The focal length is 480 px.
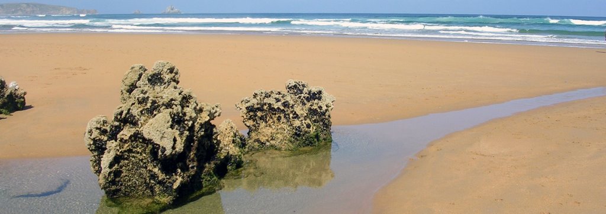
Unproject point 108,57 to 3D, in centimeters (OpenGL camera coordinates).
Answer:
(-639, 162, -1559)

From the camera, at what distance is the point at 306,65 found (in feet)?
48.9

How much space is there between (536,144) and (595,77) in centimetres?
911

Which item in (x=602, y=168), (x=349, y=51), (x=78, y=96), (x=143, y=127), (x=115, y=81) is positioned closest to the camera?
(x=143, y=127)

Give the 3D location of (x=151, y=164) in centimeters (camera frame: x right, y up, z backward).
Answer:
(-146, -56, -461)

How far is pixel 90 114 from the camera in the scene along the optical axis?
8.21 meters

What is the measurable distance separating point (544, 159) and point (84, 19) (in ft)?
249

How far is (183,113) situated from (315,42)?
19221 mm

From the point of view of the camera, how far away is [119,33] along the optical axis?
30.4m

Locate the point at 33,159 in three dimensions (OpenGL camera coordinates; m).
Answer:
(-3.42, -0.66, -6.04)

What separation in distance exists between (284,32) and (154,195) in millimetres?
31522

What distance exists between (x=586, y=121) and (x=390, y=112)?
10.7 feet

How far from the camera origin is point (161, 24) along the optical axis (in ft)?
168

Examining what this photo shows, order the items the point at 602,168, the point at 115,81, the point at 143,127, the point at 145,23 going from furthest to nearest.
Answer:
the point at 145,23 > the point at 115,81 > the point at 602,168 > the point at 143,127

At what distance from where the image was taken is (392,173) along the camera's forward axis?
555cm

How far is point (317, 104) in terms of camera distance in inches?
265

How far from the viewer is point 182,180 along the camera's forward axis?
4.71 meters

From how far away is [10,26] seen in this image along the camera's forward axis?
42.5m

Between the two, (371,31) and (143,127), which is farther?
(371,31)

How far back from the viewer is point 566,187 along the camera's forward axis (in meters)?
4.92

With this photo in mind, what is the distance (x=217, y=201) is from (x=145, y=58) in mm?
12377

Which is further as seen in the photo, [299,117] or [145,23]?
[145,23]

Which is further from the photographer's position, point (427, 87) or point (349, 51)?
point (349, 51)
